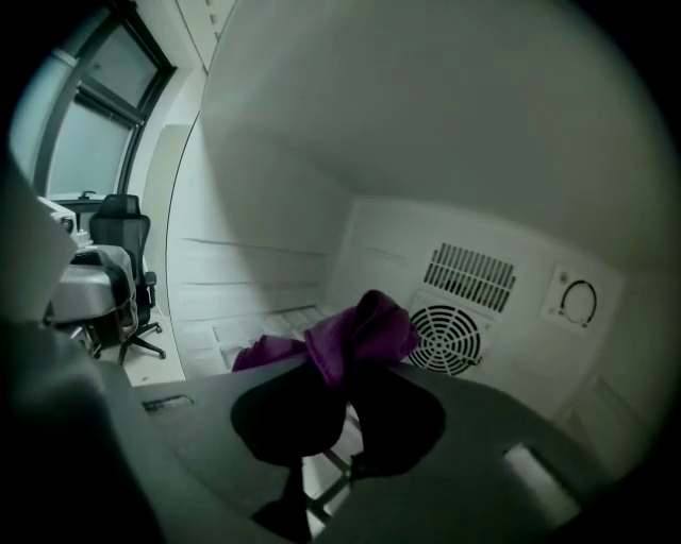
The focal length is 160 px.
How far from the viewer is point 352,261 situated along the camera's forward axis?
22.8 centimetres

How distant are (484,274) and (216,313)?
273mm

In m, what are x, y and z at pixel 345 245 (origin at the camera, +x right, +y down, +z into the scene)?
(0.003, -0.040, 0.234)

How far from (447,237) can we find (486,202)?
5.3 cm

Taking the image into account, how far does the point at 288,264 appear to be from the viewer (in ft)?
0.618

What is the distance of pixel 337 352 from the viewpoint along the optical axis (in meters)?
0.080

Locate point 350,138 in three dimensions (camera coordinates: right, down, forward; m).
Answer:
(0.005, -0.092, 0.091)

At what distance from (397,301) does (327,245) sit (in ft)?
0.387

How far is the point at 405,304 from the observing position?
0.590 ft

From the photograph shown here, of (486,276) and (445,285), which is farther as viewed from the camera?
(445,285)

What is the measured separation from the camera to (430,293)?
6.34 inches

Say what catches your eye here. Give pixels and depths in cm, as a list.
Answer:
- purple cloth (356, 329): 8.8 cm

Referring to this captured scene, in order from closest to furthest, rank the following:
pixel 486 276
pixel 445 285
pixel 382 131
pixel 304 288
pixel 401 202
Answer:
pixel 382 131
pixel 486 276
pixel 445 285
pixel 401 202
pixel 304 288

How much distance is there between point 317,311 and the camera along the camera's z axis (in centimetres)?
24.3

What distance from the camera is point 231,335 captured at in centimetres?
16.1

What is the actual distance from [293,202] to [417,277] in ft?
0.526

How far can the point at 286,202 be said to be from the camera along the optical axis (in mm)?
157

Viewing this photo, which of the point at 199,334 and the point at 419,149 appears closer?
the point at 419,149
